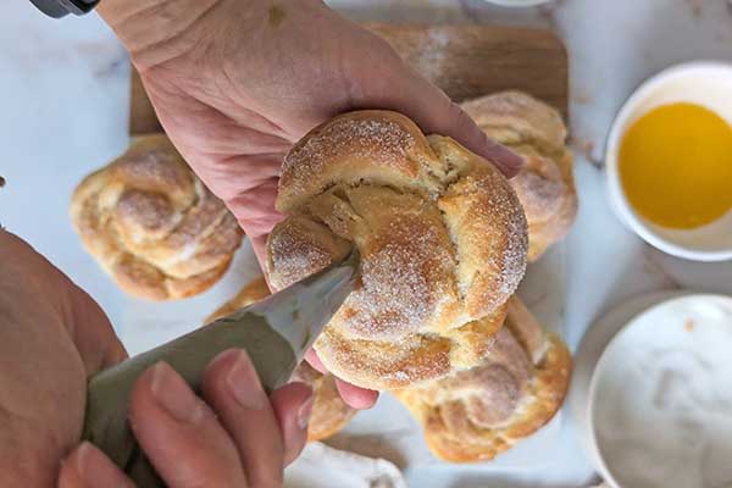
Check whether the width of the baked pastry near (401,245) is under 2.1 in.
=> No.
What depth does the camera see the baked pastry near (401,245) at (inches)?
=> About 17.0 in.
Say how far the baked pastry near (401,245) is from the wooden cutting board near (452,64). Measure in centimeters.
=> 21.8 cm
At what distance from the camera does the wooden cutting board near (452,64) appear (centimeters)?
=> Its depth is about 62.6 cm.
